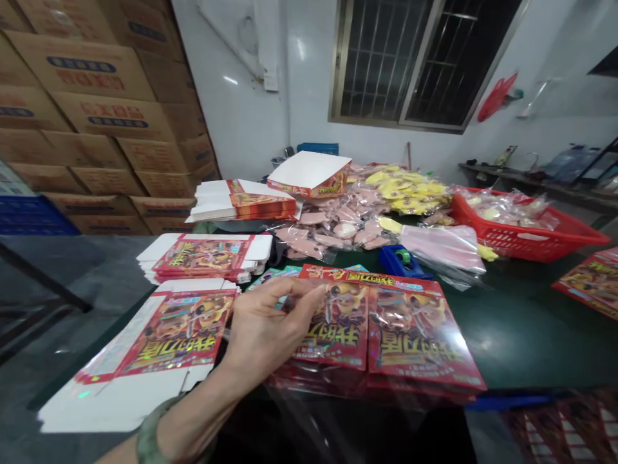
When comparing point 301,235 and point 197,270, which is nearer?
point 197,270

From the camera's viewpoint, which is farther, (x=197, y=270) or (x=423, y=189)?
(x=423, y=189)

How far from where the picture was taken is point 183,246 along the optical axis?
47.3cm

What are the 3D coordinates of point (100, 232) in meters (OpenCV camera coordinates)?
(-1.967, 0.009, 2.277)

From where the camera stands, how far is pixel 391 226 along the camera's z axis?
0.68m

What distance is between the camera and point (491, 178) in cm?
190.5

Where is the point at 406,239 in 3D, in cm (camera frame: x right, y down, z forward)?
(30.4, 3.0, 60.1)

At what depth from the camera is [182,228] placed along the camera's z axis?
1878mm

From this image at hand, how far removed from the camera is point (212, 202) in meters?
0.58

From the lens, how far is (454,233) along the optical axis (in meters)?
0.59

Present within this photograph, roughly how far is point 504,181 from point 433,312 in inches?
86.58

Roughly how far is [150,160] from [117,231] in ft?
3.91

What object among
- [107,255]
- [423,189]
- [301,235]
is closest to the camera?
[301,235]

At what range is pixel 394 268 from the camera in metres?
0.46

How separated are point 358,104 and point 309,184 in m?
2.09

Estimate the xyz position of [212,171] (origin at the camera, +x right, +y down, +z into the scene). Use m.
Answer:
(-0.812, -0.694, 1.900)

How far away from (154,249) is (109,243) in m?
2.13

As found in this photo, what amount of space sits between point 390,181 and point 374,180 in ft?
0.34

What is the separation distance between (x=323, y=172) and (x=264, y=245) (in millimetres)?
325

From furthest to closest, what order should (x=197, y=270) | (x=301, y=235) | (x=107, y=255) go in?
1. (x=107, y=255)
2. (x=301, y=235)
3. (x=197, y=270)

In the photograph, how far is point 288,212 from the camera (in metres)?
0.59

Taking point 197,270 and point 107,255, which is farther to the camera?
point 107,255

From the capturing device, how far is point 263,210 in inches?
22.25
